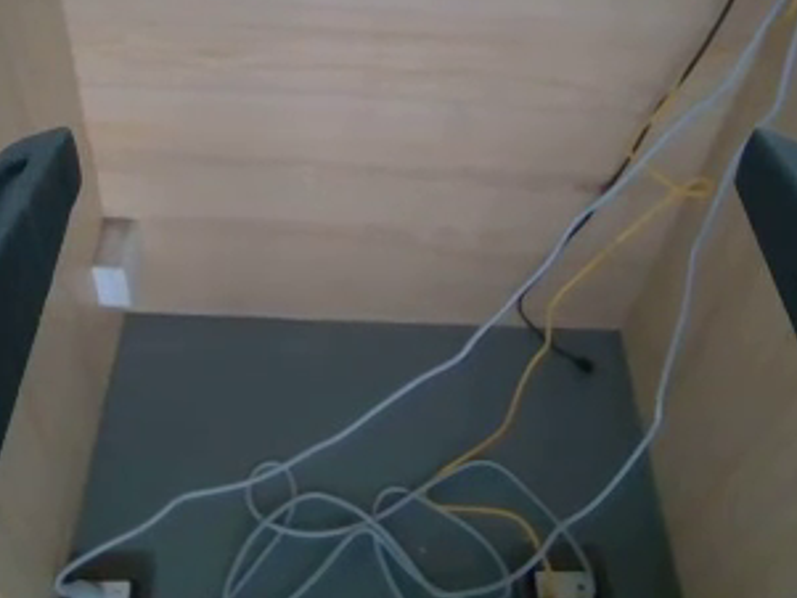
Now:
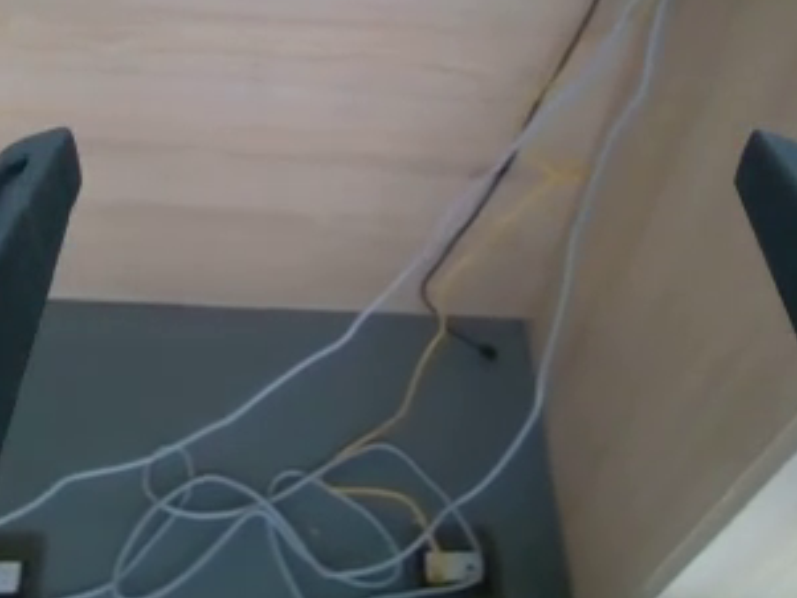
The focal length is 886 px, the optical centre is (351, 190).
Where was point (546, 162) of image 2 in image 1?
[658, 175]
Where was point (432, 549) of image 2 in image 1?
[545, 568]
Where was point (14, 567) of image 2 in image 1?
[125, 586]
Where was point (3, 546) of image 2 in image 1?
[115, 565]
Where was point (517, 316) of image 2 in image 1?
[616, 329]
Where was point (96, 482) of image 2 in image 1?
[200, 501]
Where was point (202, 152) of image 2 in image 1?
[308, 167]
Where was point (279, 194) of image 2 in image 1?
[382, 209]
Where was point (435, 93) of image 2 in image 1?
[551, 107]
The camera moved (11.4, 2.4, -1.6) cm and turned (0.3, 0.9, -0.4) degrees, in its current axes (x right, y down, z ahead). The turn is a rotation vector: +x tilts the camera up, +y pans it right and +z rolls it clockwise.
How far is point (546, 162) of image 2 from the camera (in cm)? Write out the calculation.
In image 1: (658, 175)
Lens distortion: small
With the camera's turn undone = (658, 175) rotated by (-0.3, -0.9, 0.4) degrees = (643, 182)
Disparity in x = 643 - 546 = 97 px
Pixels from centre = 643 - 351 = 292 px
Depth = (focal length × move right - pixels from centre × move ahead) / disparity = (886 × 11.4 - 292 × (-1.6)) / 97 = (10100.4 - (-467.2)) / 97 = 10567.6 / 97 = 108.9 cm
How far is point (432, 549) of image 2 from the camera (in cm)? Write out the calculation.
In image 1: (545, 568)
Lens distortion: small
With the camera's turn undone = (545, 568) rotated by (-0.3, -0.9, 0.4) degrees = (528, 574)
Disparity in x = 528 - 432 = 96 px
Pixels from centre = 528 - 351 = 177 px
Depth = (focal length × move right - pixels from centre × move ahead) / disparity = (886 × 11.4 - 177 × (-1.6)) / 96 = (10100.4 - (-283.2)) / 96 = 10383.6 / 96 = 108.2 cm
